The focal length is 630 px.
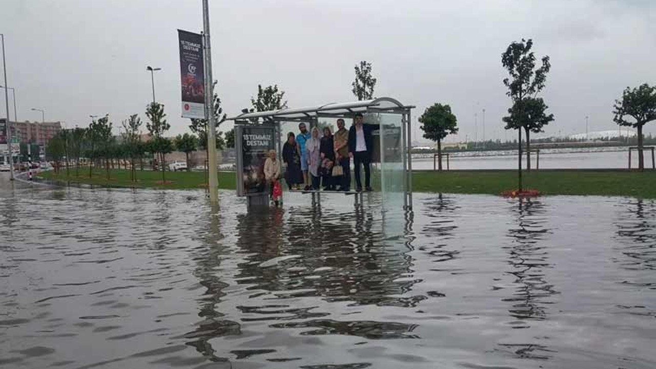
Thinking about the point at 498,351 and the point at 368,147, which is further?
the point at 368,147

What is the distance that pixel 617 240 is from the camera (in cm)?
1035

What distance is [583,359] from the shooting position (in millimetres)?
4656

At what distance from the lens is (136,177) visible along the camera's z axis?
1898 inches

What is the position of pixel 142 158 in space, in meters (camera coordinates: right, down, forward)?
(-22.20, -3.09, 74.81)

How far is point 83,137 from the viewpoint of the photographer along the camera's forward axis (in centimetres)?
6438

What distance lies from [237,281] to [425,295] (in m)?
2.42

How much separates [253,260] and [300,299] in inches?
105

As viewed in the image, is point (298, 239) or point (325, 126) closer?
point (298, 239)

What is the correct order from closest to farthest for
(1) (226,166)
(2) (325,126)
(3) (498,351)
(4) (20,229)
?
(3) (498,351) → (4) (20,229) → (2) (325,126) → (1) (226,166)

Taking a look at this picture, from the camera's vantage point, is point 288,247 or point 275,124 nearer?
point 288,247

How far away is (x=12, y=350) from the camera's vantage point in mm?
5285

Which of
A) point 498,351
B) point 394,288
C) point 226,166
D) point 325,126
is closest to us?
point 498,351

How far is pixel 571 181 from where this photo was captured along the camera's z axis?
86.0 ft

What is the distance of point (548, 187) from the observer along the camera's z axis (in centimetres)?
2322

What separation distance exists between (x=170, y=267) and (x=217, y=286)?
5.60ft

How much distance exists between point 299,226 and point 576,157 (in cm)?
6784

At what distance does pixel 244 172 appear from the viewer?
18641mm

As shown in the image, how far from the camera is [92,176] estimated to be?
5844cm

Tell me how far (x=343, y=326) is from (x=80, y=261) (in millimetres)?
5829

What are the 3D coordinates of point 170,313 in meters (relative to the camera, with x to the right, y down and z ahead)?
(-1.60, 1.31, 6.36)

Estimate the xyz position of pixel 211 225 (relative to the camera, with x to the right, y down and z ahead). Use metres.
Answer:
(-2.67, 0.95, 14.35)

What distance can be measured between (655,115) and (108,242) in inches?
1181
